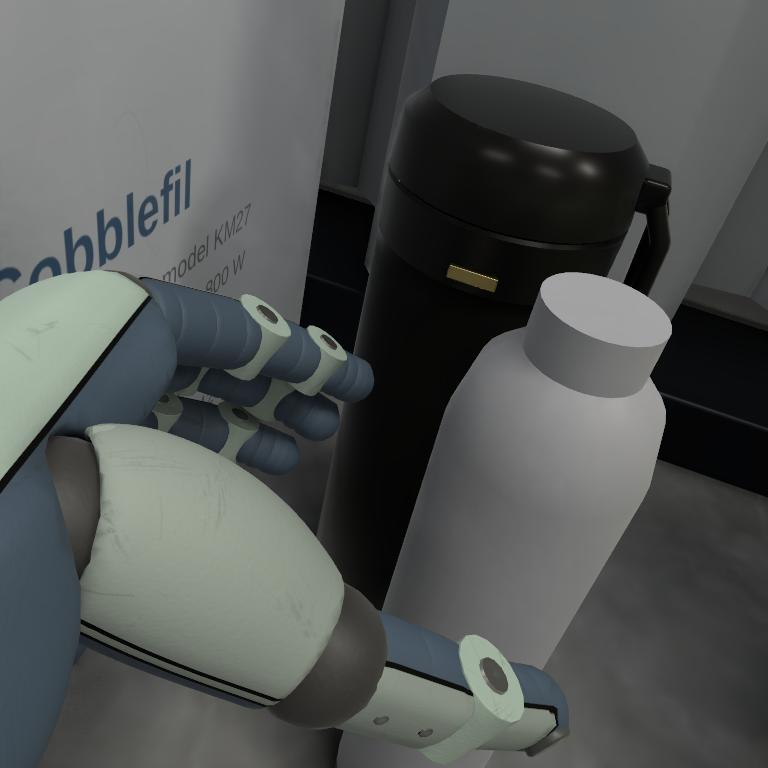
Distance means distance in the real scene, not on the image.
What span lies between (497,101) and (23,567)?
179 mm

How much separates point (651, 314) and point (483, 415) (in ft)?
0.125

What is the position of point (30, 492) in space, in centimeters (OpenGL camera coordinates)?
(-3.3, -1.0, -6.9)

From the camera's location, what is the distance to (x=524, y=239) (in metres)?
0.191

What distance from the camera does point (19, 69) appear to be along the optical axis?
14.8 centimetres

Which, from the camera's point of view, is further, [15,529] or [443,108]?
[443,108]

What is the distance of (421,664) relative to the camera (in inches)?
3.93

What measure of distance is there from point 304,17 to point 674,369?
0.292 metres

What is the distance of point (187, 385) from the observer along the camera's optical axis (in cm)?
16.0

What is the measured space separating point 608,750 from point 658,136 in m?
0.258

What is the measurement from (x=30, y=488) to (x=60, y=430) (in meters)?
0.013

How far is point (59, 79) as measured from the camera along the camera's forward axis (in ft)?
0.526

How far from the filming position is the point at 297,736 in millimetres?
269

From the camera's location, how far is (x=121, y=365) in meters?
0.096

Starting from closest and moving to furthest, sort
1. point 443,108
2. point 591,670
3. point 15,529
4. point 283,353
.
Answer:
point 15,529 < point 283,353 < point 443,108 < point 591,670

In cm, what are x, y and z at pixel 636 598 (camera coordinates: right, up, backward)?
(12.3, -10.4, -35.2)

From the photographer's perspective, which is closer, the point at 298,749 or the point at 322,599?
the point at 322,599

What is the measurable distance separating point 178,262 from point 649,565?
0.904 ft

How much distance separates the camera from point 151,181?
211 millimetres

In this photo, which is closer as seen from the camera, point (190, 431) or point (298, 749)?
point (190, 431)

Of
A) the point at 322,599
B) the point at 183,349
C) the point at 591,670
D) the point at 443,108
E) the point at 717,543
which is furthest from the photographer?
the point at 717,543

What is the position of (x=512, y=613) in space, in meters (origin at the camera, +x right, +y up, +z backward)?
(0.029, -0.051, -0.162)

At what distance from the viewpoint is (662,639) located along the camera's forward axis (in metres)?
0.336
